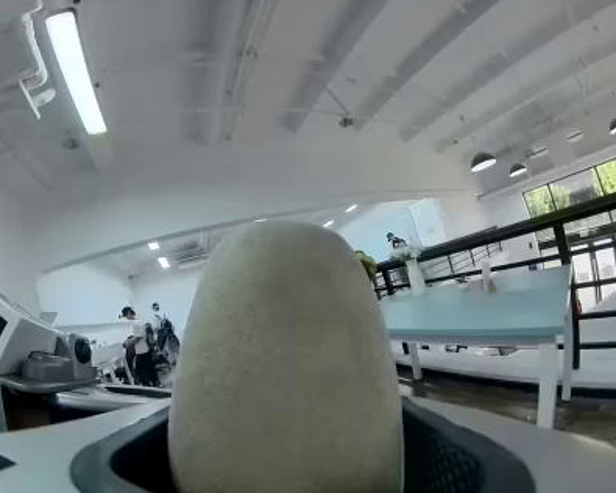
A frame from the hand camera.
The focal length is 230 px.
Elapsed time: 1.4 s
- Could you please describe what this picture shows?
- The picture shows a large, rounded, pale beige object close to the camera in front of a dark container, within a bright white room containing a light blue table, black railings, ceiling lights and a few people in the background.
- What's the spatial distance between the point at <226, 147> and the spot near <284, 401>?
- About 3.680 m apart.
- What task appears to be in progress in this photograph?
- The specific task is not clear, as the view is largely blocked by a rounded, pale beige object above a dark tray or bin.
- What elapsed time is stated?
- 1.4 s
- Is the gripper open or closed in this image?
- It cannot be determined, because no gripper jaws can be clearly made out in the image.
